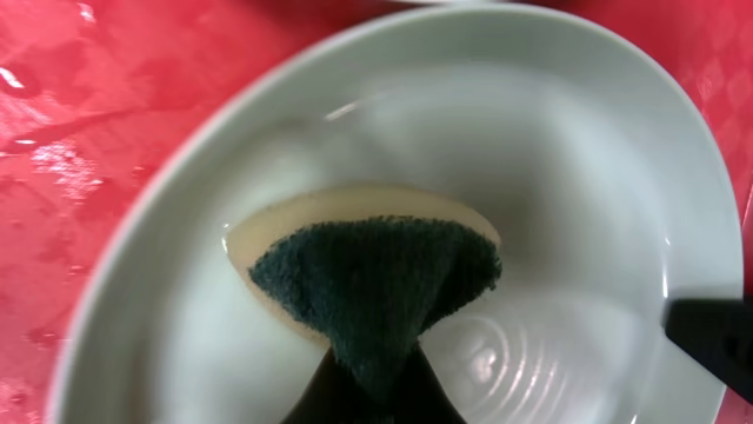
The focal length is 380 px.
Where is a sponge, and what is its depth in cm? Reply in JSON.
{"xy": [367, 258], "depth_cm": 7.2}
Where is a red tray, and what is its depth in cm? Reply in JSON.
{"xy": [121, 68], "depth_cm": 7.4}
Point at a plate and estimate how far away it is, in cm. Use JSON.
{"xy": [492, 105], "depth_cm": 9.8}
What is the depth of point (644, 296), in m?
0.131
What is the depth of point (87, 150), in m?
0.074
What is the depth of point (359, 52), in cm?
8.4
